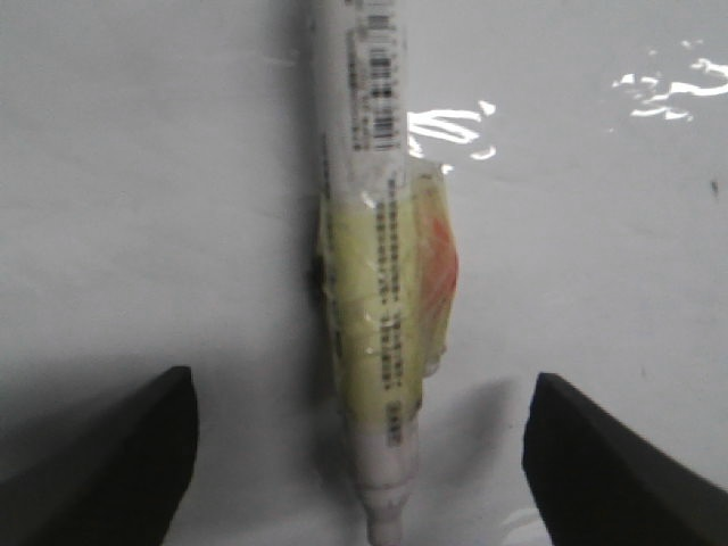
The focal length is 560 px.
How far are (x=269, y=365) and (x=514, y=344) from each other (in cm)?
5.9

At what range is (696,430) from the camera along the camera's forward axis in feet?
0.504

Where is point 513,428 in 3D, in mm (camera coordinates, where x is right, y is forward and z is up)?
(38, 143, -45)

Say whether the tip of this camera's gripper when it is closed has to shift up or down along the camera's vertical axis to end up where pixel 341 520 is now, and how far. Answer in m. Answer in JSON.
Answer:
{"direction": "down", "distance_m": 0.035}

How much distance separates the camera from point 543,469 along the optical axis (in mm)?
106

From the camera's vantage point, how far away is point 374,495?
11.1 centimetres

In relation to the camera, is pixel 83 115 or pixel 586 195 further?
pixel 586 195

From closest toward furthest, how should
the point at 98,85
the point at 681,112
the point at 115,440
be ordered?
the point at 115,440 < the point at 98,85 < the point at 681,112

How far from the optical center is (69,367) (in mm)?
120

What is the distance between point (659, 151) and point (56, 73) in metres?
0.127

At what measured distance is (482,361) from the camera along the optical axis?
0.447 ft

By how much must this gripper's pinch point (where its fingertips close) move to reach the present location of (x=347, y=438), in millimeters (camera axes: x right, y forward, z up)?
(-3, -6, -4)

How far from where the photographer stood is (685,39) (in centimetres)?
12.3

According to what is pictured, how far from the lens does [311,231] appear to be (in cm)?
12.1

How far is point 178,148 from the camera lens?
0.111 m

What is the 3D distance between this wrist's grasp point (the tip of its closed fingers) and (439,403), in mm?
29

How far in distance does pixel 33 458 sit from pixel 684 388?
0.519ft

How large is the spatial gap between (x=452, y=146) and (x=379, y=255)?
36 mm

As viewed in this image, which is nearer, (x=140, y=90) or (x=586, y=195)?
(x=140, y=90)

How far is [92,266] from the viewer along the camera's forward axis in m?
0.115

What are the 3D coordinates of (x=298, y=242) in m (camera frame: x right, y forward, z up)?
(-0.014, 0.121, 0.002)

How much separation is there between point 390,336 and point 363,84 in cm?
4.4

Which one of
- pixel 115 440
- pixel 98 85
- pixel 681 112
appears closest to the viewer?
pixel 115 440

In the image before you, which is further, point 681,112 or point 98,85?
point 681,112

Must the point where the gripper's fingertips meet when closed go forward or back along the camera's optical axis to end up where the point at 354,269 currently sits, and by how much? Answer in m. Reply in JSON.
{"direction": "back", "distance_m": 0.018}

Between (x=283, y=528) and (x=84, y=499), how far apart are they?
0.082 meters

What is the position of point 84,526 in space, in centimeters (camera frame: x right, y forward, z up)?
(-3.4, 6.9, -3.4)
